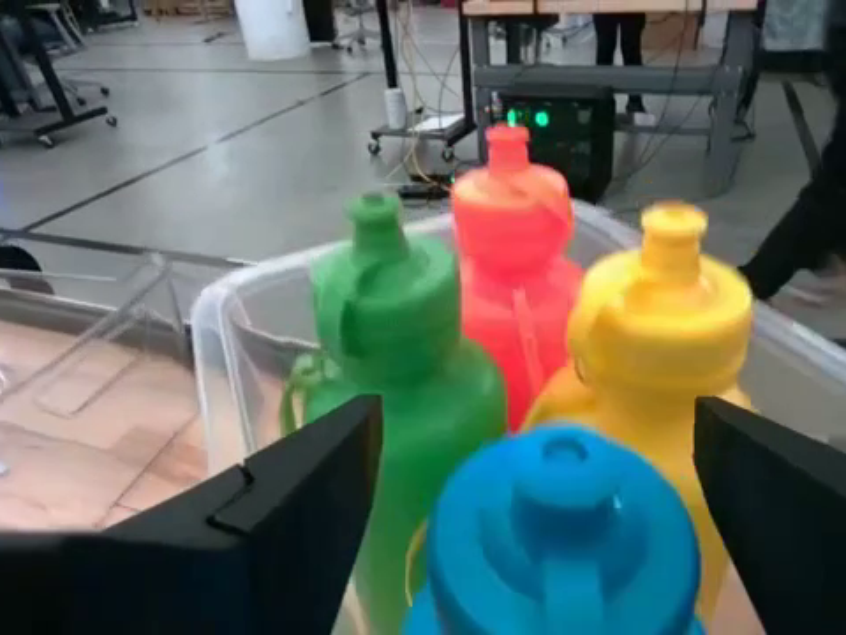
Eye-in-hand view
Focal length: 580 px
**Question:** Which direction, right or left in the image, do you nudge the orange-red located at (510, 223) to move it farther from the yellow bottle located at (660, 327)?
**Answer:** left

**Question:** If a finger tracing straight across the picture must touch the yellow bottle located at (660, 327) before the orange-red located at (510, 223), does it start from the right or left?
**Answer:** right

